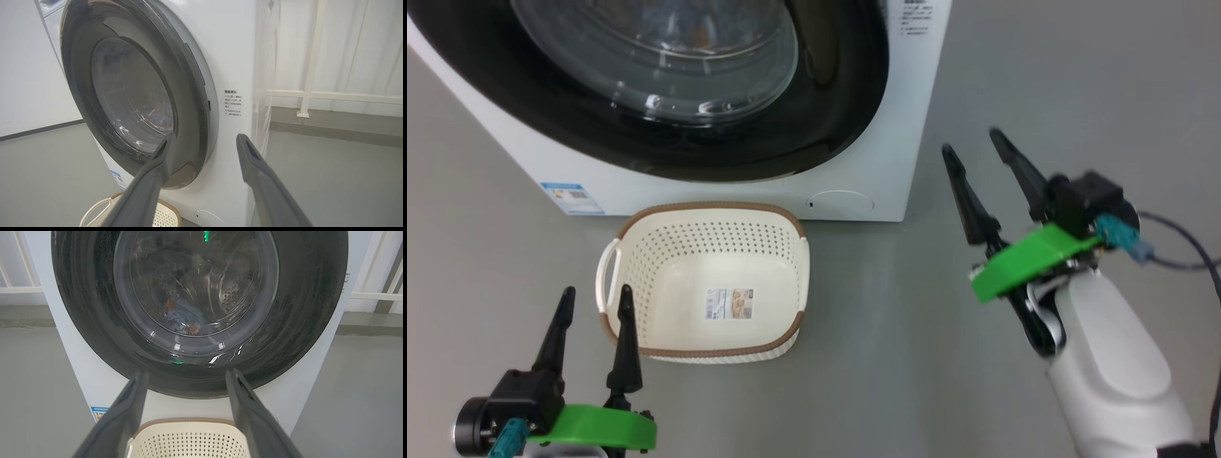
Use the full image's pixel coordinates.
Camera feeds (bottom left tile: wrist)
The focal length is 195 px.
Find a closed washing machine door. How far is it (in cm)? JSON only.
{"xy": [297, 301], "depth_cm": 31.9}
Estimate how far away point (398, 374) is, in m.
0.825
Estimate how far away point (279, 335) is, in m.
0.354
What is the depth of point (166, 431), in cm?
49.2
